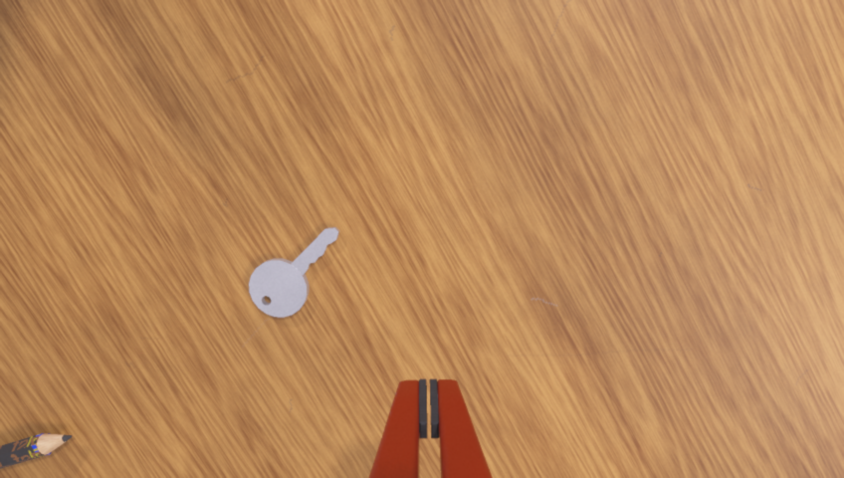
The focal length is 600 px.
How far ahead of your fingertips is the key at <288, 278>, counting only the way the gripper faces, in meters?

About 0.093 m along the axis.

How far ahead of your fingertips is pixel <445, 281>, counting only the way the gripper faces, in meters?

About 0.090 m along the axis.

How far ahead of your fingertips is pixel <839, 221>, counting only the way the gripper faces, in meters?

About 0.078 m along the axis.

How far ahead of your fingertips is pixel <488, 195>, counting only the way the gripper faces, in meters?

About 0.091 m along the axis.

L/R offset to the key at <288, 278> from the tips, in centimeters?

From here, 5.5 cm left.

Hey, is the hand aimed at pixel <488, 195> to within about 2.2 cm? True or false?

False

